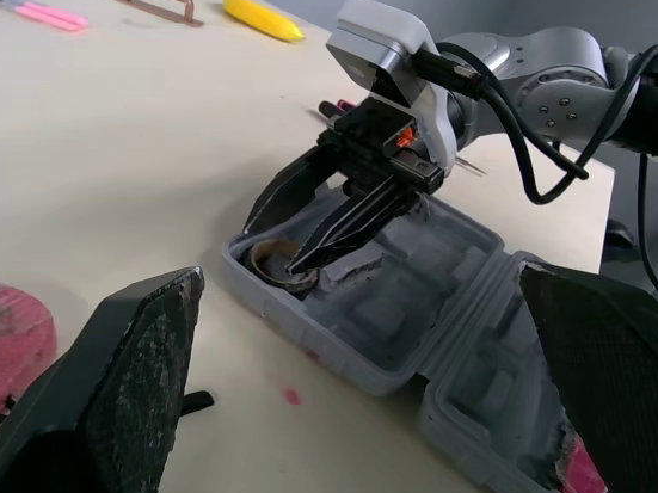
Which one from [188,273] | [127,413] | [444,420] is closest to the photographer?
[127,413]

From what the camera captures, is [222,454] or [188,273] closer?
[188,273]

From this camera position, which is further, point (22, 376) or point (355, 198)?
point (355, 198)

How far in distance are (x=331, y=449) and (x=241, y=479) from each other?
3.7cm

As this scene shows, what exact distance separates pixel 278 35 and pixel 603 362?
715mm

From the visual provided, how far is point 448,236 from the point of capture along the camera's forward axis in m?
0.347

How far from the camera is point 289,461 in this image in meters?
0.180

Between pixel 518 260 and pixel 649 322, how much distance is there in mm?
283

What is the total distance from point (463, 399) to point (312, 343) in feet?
0.244

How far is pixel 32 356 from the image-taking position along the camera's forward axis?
0.172 meters

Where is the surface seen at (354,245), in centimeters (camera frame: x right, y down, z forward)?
(1.4, -0.1, 25.4)

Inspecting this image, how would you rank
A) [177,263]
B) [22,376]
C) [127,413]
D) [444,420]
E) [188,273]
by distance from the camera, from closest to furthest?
[127,413] < [188,273] < [22,376] < [444,420] < [177,263]

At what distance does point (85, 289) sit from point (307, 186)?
0.133 meters

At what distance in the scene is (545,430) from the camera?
0.714ft

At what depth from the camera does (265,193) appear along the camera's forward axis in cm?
27.2

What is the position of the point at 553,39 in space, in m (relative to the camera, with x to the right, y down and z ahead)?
(0.130, -0.120, 0.269)

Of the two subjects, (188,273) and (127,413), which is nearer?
(127,413)

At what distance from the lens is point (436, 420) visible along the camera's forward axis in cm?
20.2

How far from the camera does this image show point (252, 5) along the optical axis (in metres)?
0.698

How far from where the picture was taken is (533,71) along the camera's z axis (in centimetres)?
26.4

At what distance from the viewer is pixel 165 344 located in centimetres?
8.0

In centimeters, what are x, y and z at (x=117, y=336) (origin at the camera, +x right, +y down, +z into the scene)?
(-3.0, 1.3, 6.6)

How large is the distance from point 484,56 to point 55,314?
25.8cm
